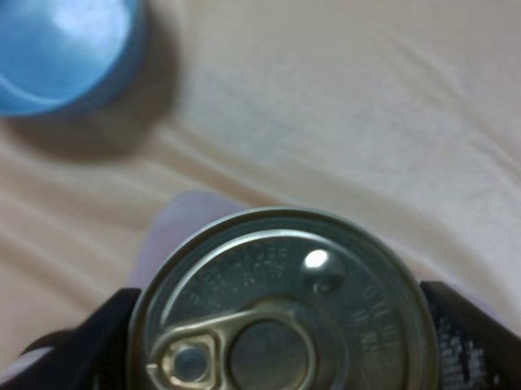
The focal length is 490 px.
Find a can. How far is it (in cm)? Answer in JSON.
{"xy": [286, 298], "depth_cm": 10.2}
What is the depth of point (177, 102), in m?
0.283
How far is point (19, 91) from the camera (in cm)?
27.7
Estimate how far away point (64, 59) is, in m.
0.279
